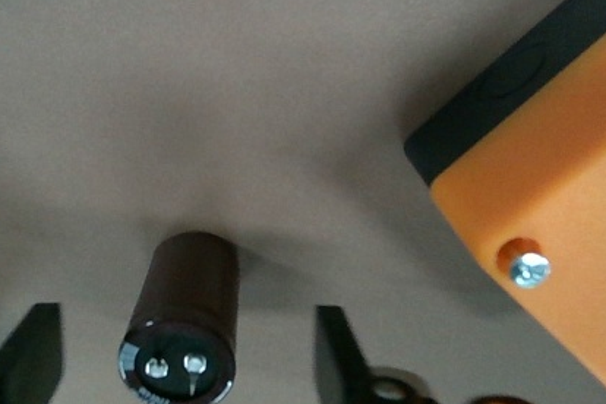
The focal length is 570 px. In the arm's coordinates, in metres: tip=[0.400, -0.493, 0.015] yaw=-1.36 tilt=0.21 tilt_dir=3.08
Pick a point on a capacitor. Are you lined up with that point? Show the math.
Capacitor: at (179, 321)
Going straight down, the gripper lands at: (187, 348)
Error right in the image ≈ 0.001 m
Error up in the image ≈ 0.024 m
Image right, in the arm's axes = (cos(yaw), sin(yaw)) = (cos(-1.36), sin(-1.36)) = (0.209, -0.978)
Image up, in the arm's axes = (-sin(yaw), cos(yaw)) = (0.978, 0.209)
Move = error right · image right + error up · image up = 0.001 · (0.209, -0.978) + 0.024 · (0.978, 0.209) = (0.024, 0.004) m
Goal = tip + move = (0.400, -0.493) + (0.024, 0.004) = (0.424, -0.489) m
Distance to move = √(0.024² + 0.004²) = 0.024 m
Lined up (within 0.02 m)? 0.024 ≥ 0.02, so no
